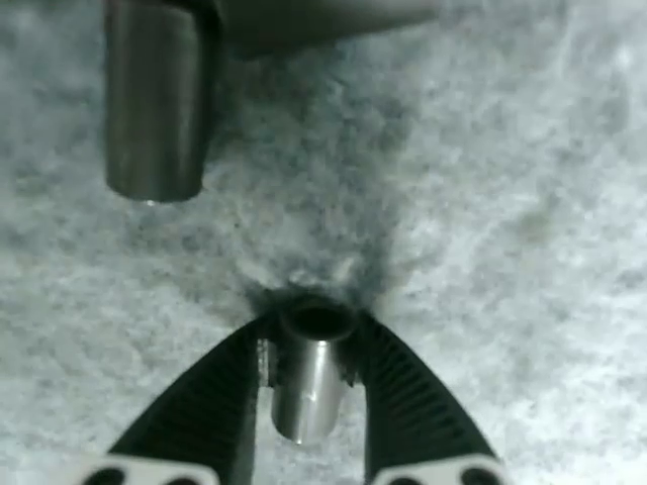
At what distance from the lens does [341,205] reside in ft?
0.327

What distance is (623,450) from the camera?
0.137m

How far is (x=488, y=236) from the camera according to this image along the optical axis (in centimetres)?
10.3

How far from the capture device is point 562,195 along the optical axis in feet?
0.318

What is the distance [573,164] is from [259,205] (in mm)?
66

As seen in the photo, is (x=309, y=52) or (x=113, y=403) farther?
(x=113, y=403)

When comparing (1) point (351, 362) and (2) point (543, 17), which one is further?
(1) point (351, 362)

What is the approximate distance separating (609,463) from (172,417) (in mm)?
131

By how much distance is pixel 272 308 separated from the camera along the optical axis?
0.114 meters

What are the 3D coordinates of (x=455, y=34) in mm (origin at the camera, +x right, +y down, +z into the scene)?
(21, -37, 81)

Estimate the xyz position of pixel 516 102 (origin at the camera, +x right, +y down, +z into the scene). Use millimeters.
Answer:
(34, -27, 87)

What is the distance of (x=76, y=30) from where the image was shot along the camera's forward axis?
8.2cm

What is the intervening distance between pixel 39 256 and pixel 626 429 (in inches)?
6.46

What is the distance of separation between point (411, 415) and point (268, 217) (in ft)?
0.168

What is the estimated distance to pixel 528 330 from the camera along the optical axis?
0.116 metres

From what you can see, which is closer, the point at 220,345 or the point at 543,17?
the point at 543,17

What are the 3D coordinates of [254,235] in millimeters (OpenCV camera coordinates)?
(-19, -2, 104)

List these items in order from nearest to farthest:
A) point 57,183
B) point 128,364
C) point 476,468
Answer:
1. point 476,468
2. point 57,183
3. point 128,364

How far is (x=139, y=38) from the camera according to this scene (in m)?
0.071

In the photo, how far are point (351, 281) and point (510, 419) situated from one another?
65 millimetres

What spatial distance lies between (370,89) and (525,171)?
1.43 inches

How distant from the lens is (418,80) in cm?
8.6

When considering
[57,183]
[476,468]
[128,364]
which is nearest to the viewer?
[476,468]
